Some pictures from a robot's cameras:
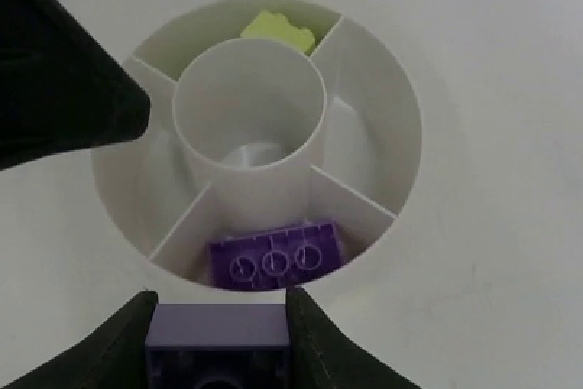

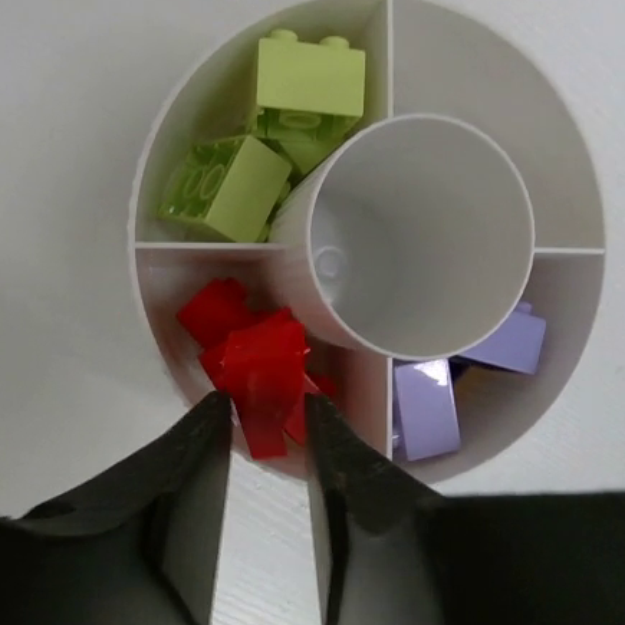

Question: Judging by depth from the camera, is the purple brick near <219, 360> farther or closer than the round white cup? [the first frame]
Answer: closer

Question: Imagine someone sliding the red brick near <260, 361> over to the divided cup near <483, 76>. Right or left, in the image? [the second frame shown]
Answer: right

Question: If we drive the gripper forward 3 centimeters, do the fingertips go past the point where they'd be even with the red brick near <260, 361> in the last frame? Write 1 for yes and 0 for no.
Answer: 1

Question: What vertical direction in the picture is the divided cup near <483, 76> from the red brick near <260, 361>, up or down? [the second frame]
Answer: up

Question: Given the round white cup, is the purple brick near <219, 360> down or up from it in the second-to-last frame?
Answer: down

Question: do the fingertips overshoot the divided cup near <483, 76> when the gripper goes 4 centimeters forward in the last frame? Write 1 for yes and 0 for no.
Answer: 0

